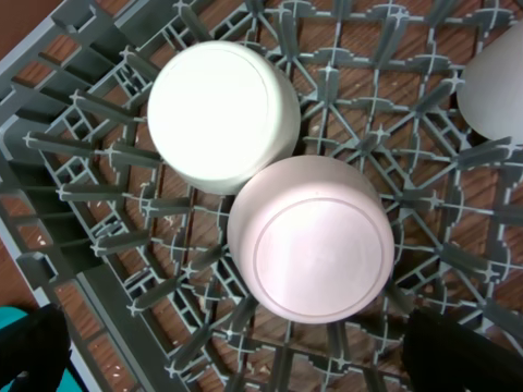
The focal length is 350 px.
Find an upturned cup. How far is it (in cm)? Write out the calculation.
Location: (221, 114)
Opposite edges: (179, 54), (261, 169)
Size in the image = √((261 − 179)² + (169 − 54)²) = 141 px
Actual size ≈ 9.9 cm
Depth = focal length × actual size ÷ size in the image = 350 × 9.9 ÷ 141 = 24.6 cm
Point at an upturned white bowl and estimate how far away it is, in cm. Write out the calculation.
Location: (311, 240)
Opposite edges: (273, 163), (349, 314)
Size in the image = √((349 − 273)² + (314 − 163)²) = 169 px
Actual size ≈ 11.0 cm
Depth = focal length × actual size ÷ size in the image = 350 × 11.0 ÷ 169 = 22.8 cm
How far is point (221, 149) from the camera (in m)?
0.242
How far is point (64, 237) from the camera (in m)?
0.326
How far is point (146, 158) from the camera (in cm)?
30.4
